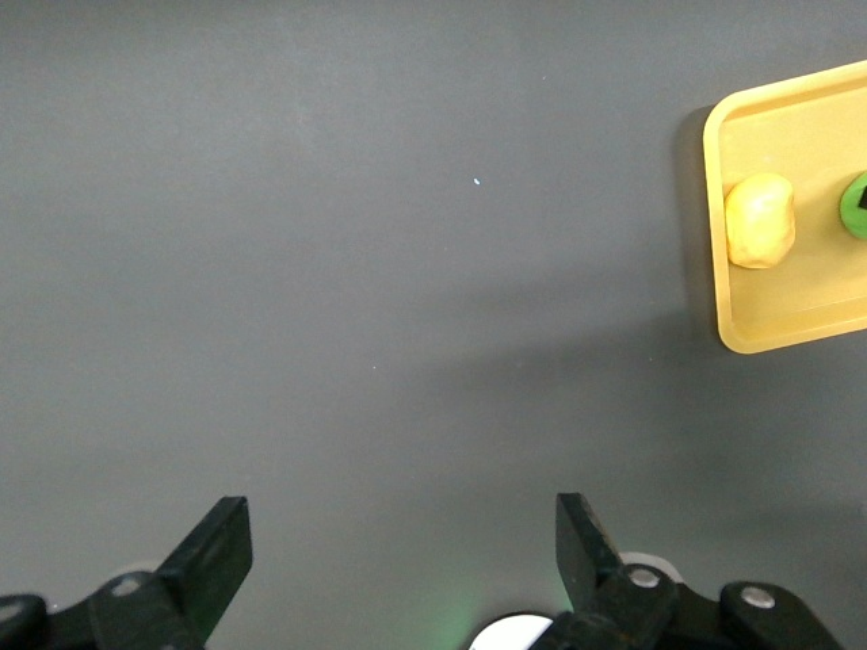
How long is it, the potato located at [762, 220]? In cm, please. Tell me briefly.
Tip to tip, the potato located at [762, 220] measures about 9.2 cm.
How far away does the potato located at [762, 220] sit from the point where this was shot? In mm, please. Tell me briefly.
Along the camera's viewing axis, the potato located at [762, 220] is 493 mm out.
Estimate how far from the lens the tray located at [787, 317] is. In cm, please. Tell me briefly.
The range from the camera to the tray located at [787, 317] is 56.5 cm.
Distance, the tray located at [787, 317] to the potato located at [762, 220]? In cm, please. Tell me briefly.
The tray located at [787, 317] and the potato located at [762, 220] are 13.7 cm apart.
